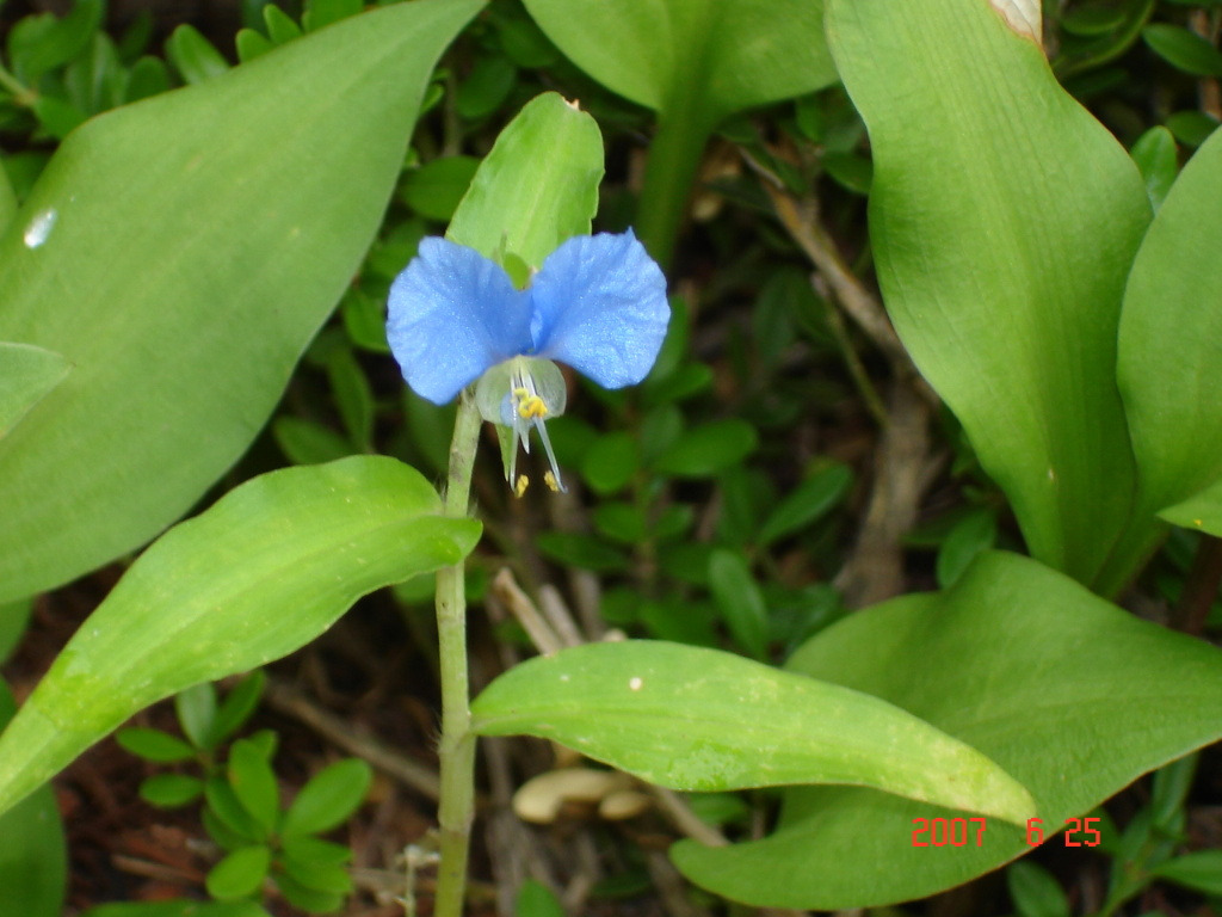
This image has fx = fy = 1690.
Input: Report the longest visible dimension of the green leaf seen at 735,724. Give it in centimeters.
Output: 4.8 centimetres
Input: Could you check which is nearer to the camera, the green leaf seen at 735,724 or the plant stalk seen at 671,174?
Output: the green leaf
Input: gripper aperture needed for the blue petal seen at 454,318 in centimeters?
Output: 1.3 centimetres
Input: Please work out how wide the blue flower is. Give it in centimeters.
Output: 2.4 centimetres
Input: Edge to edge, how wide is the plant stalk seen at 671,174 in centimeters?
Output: 0.6 centimetres
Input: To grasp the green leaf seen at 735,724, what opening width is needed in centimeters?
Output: 1.1 centimetres
